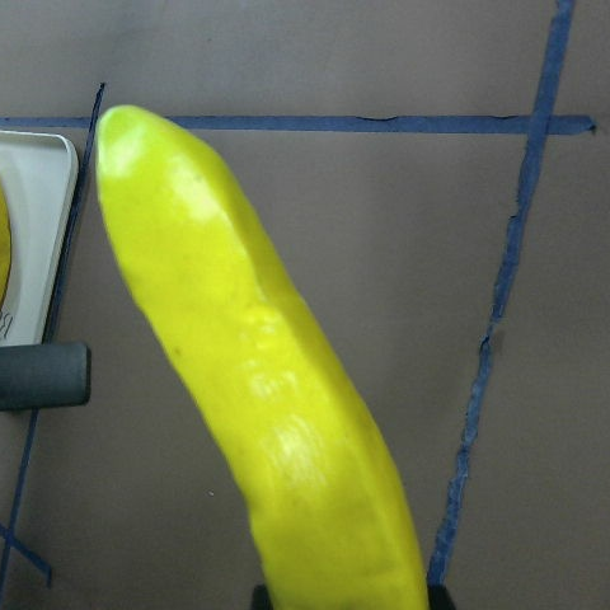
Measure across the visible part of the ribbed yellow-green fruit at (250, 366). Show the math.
True size ≈ 3.4 cm
Opposite edges: (192, 393), (321, 334)
Size in the image = √((321 - 192)² + (393 - 334)²) = 142 px
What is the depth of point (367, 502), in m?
0.120
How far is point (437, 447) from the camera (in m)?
0.320
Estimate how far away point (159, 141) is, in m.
0.147
